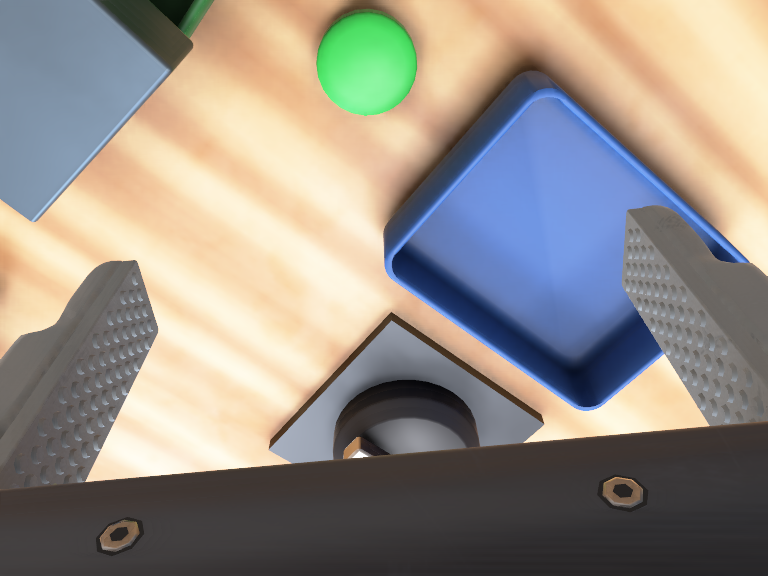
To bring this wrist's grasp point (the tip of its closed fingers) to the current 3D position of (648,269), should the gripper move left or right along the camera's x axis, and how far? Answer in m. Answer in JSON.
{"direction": "right", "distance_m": 0.054}

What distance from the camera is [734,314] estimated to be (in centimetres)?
11.6

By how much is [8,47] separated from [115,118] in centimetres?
3.8

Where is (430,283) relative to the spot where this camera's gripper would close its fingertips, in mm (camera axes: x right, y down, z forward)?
(21, 2, 151)

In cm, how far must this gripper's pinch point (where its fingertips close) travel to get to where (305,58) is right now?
15.3

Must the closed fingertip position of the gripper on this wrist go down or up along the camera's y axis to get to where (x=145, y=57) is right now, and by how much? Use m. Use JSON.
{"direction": "up", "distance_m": 0.068}

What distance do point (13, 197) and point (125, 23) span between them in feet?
0.307

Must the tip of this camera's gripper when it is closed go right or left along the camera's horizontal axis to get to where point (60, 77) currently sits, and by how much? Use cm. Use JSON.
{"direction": "left", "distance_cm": 10.5}

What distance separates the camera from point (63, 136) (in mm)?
246

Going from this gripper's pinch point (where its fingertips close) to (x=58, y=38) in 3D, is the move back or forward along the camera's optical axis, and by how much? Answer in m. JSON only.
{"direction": "forward", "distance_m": 0.057}

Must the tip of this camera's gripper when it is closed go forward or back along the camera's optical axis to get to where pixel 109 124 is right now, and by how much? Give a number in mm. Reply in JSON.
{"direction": "forward", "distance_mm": 75}

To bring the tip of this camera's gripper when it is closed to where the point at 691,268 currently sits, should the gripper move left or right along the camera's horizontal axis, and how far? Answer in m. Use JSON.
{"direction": "right", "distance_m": 0.057}

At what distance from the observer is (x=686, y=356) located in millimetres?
128

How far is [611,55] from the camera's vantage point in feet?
0.939

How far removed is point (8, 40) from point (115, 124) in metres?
0.040

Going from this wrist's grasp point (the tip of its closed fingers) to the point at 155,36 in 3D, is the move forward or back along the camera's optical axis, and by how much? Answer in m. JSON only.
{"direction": "forward", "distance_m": 0.060}

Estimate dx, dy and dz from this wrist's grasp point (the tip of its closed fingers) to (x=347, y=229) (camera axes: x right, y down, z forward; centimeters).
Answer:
(-1.6, -2.3, 15.8)

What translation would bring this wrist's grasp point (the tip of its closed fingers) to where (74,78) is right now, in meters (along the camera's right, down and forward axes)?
(-0.101, -0.065, 0.066)

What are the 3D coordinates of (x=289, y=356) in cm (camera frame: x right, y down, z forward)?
(-4.8, 3.5, 35.6)

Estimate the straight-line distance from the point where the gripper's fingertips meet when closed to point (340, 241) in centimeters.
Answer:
16.3
